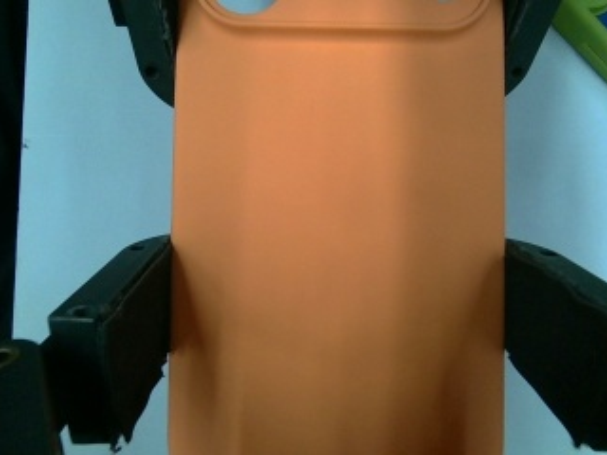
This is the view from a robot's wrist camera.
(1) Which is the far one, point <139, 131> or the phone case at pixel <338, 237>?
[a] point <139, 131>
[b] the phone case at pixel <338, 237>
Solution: a
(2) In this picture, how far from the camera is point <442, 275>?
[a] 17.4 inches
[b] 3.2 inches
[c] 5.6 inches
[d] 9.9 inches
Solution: b
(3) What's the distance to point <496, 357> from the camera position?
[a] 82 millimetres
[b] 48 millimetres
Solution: a
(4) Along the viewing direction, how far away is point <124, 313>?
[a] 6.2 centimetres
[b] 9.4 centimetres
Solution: a
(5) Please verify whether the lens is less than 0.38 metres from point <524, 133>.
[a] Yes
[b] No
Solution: a
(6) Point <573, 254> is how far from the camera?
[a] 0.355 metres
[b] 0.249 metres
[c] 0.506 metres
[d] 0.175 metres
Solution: d
